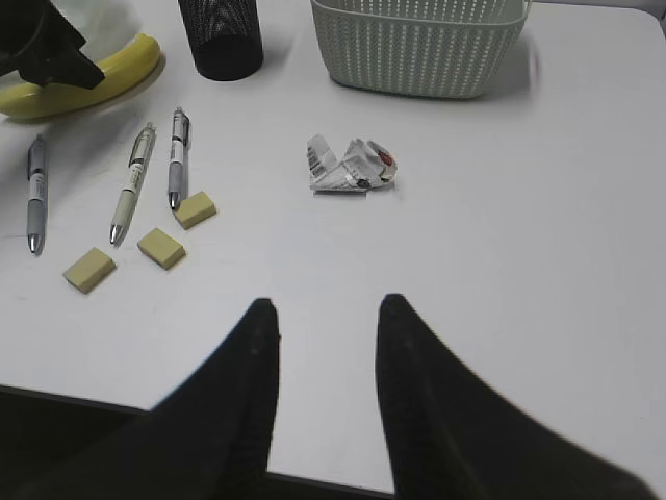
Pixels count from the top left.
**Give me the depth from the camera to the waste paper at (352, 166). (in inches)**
Roughly 17.1 inches from the viewpoint.

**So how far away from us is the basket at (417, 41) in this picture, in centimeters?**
I'd say 45.7 centimeters.

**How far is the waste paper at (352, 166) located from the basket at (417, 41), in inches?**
Approximately 5.1 inches.

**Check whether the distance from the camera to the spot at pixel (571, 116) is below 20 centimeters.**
no

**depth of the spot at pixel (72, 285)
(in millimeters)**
386 millimeters, roughly.

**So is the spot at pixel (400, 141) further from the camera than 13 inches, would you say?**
yes

